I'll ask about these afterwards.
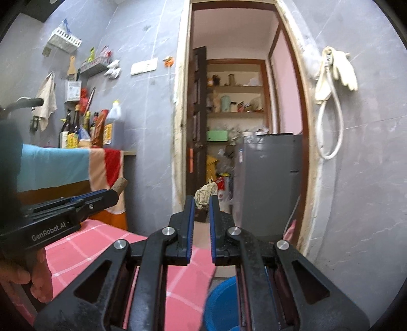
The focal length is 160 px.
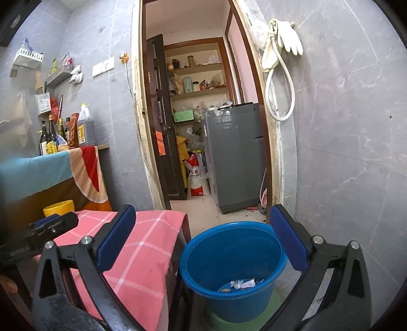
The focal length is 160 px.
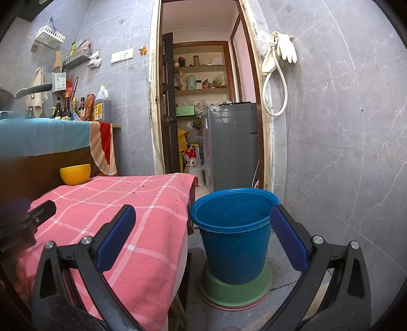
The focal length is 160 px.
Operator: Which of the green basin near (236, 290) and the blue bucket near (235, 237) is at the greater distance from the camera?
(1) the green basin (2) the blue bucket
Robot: (1)
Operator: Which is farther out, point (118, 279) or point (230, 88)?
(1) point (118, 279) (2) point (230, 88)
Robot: (2)
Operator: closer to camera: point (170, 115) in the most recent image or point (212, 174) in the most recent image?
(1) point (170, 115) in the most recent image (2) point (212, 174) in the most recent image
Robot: (2)
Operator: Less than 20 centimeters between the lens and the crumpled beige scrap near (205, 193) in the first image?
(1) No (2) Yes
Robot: (2)
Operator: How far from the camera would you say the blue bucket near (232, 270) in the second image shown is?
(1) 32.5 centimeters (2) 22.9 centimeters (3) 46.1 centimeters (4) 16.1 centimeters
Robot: (3)
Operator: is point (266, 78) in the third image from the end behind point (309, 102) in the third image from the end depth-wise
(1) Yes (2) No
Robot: (1)
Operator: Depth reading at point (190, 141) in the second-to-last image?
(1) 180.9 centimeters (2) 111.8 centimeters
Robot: (1)
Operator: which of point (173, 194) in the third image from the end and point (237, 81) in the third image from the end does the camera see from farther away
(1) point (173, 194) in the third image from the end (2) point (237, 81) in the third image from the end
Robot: (2)
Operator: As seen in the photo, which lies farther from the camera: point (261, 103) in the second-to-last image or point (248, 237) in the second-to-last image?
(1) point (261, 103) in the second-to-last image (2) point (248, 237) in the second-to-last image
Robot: (1)
